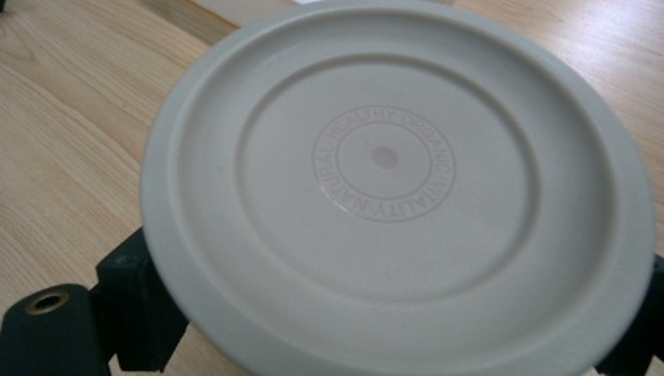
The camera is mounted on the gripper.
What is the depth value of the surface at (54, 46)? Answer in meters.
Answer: 0.24 m, roughly.
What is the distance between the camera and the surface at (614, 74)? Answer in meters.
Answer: About 0.24 m from the camera.
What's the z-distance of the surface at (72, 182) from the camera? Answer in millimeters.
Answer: That's 177 mm.
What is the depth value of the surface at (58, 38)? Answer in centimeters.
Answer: I'd say 24 cm.
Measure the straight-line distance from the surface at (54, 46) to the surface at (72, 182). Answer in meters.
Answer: They're about 0.13 m apart.
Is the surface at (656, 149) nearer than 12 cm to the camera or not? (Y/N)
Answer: N.
